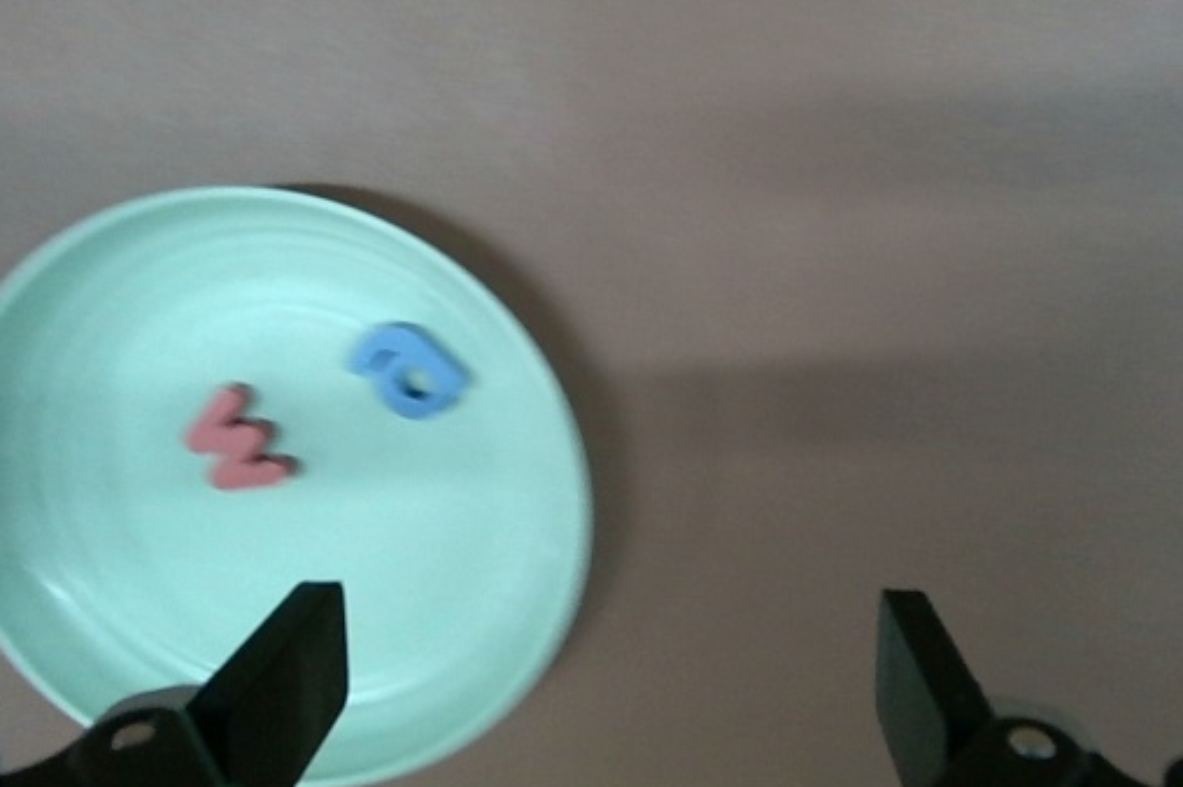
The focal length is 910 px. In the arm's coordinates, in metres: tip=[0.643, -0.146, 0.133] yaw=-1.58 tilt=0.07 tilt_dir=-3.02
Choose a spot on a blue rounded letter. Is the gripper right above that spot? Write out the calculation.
Blue rounded letter: at (406, 373)
Where the gripper would land: (635, 413)
Offset right in the image: about -0.072 m
Offset up in the image: about 0.018 m
Image right, in the arm's axes = (cos(yaw), sin(yaw)) = (cos(-1.58), sin(-1.58)) = (-0.009, -1.000)
Image up, in the arm's axes = (-sin(yaw), cos(yaw)) = (1.000, -0.009)
Move = offset right * image right + offset up * image up = -0.072 * (-0.009, -1.000) + 0.018 * (1.000, -0.009) = (0.019, 0.072) m
Target = tip + move = (0.643, -0.146) + (0.019, 0.072) = (0.662, -0.074) m
Distance to move = sqrt(0.019^2 + 0.072^2) = 0.074 m
Lined up (within 0.02 m)? 0.074 >= 0.02, so no
